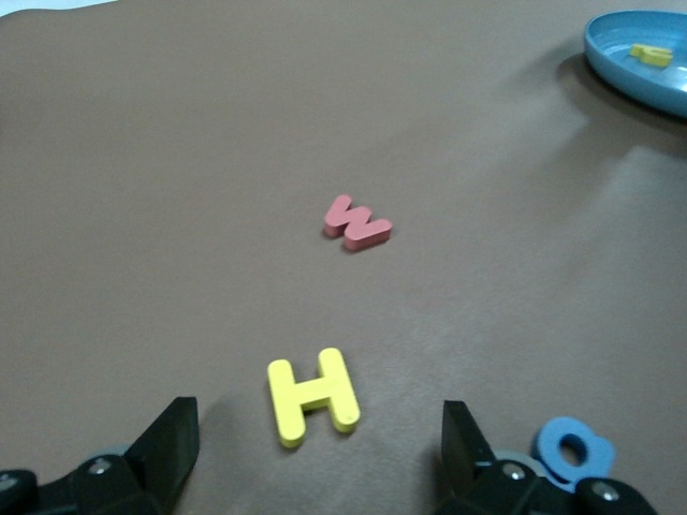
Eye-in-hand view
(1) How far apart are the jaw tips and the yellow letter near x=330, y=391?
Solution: 1.7 centimeters
